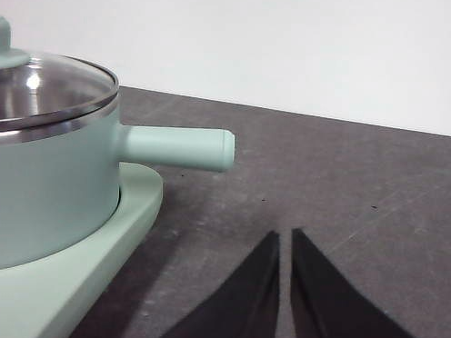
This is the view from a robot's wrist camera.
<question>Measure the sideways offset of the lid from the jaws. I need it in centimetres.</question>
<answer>left by 17.2</answer>
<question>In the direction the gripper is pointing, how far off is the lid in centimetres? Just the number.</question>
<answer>17.5</answer>
